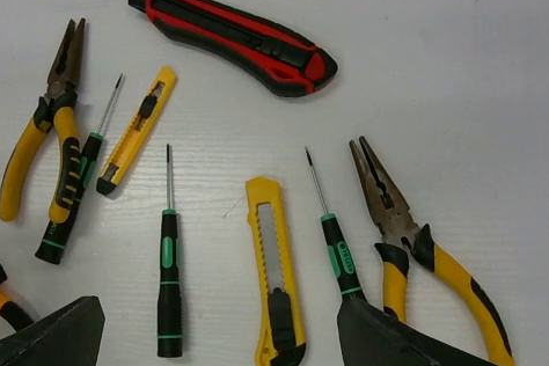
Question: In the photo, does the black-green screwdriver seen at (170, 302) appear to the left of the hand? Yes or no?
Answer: Yes.

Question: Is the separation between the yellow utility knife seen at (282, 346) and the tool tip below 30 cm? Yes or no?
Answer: Yes.

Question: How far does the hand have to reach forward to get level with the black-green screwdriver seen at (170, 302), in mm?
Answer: 82 mm.

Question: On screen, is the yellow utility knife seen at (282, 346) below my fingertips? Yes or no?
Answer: Yes.

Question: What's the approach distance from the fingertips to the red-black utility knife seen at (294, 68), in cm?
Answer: 19.4 cm.

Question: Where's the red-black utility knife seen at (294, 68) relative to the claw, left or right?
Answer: Right.

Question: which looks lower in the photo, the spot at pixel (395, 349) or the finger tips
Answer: The spot at pixel (395, 349).

